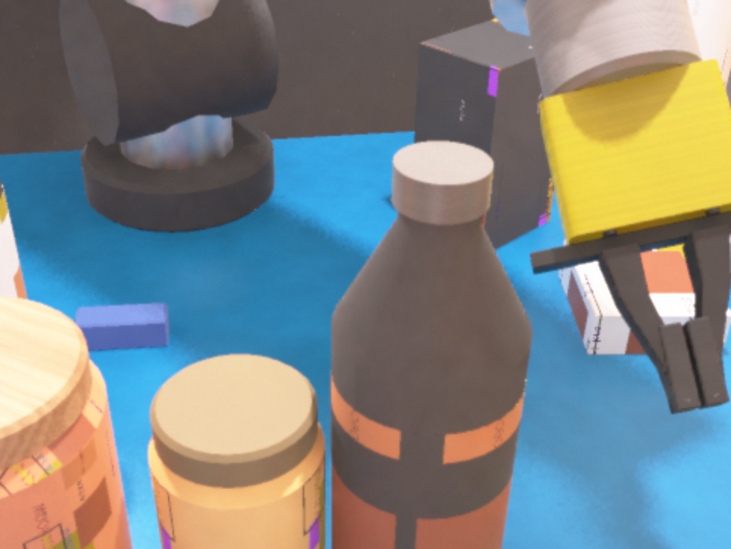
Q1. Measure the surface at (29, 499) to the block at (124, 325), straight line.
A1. 24.6 centimeters

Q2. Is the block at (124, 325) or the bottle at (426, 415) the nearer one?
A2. The bottle

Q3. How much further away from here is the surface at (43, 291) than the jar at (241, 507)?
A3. 26.8 centimeters

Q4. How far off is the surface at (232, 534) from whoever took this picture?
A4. 31.2 centimeters

